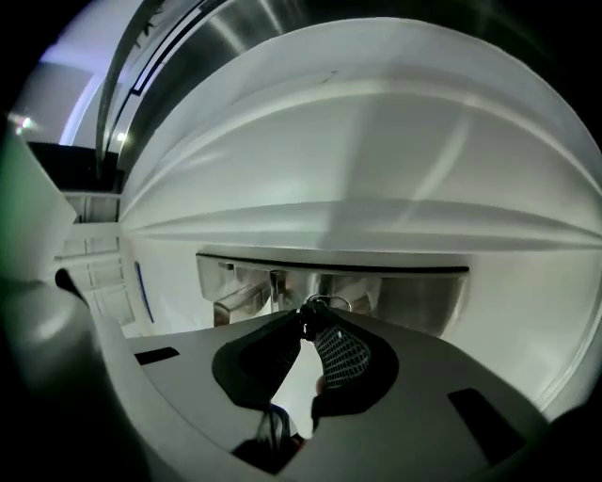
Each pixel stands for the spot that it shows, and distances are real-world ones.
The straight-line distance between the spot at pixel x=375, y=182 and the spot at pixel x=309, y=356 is 191 millimeters.
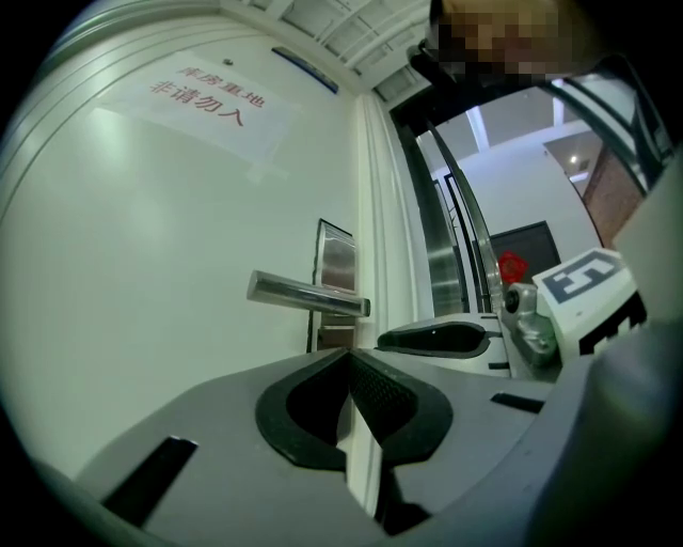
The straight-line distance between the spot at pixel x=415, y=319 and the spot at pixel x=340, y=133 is 476 millimeters.
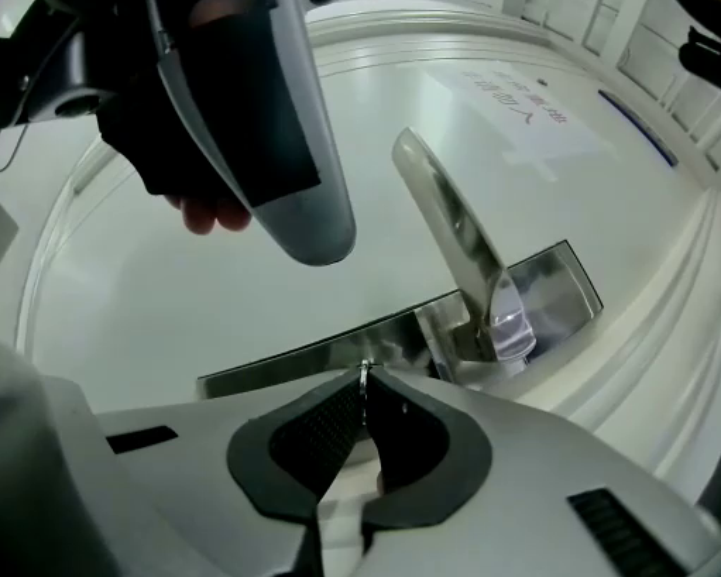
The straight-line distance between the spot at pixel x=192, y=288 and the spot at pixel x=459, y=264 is 221 millimeters.
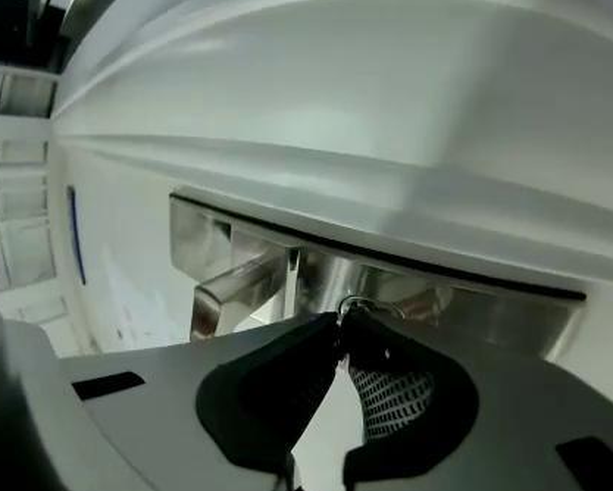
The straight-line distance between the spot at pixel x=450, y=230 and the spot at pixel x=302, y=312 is 104 millimeters.
